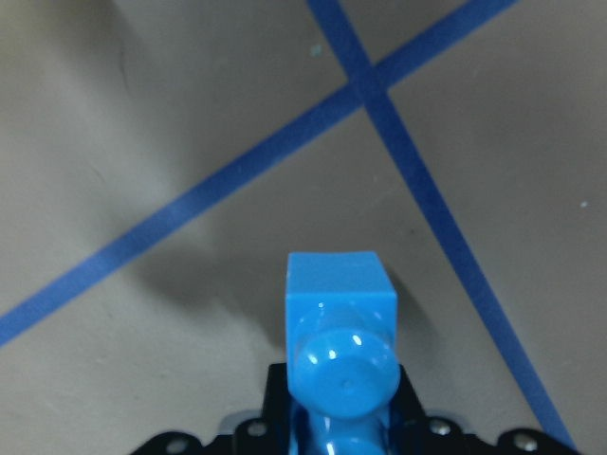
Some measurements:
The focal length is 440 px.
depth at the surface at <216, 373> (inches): 8
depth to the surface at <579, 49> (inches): 7
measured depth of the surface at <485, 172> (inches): 7
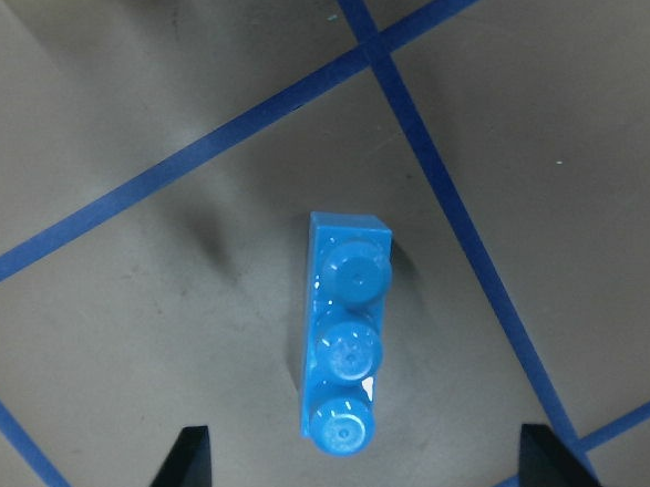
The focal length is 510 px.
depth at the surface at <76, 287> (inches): 8
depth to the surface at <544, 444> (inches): 5
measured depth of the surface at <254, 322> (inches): 9
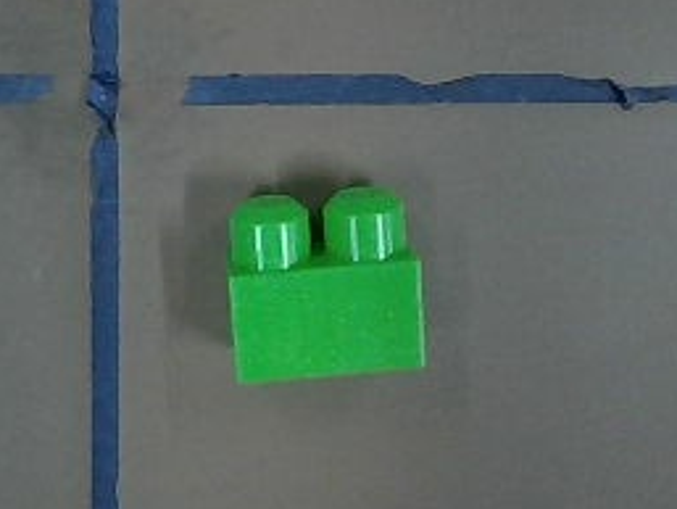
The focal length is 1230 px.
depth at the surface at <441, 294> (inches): 18
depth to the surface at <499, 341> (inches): 18
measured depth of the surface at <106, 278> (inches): 17
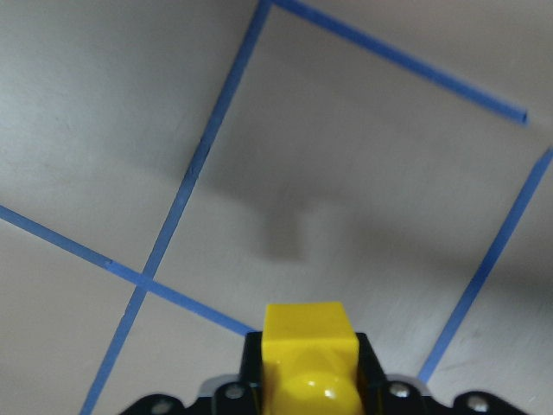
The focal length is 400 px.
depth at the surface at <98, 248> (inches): 13
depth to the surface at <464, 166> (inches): 12
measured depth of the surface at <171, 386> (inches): 13
